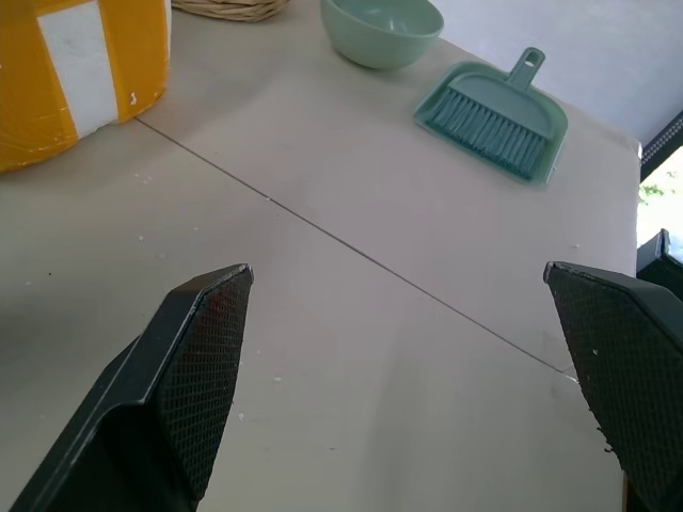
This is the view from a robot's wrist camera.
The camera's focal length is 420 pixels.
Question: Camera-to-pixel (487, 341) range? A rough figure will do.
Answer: 29cm.

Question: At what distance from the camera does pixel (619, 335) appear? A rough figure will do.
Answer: 7cm.

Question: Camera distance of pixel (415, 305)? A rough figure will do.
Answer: 30cm.

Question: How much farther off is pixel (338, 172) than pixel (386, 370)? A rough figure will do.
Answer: 10cm.

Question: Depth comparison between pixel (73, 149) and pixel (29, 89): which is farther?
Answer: Pixel (73, 149).

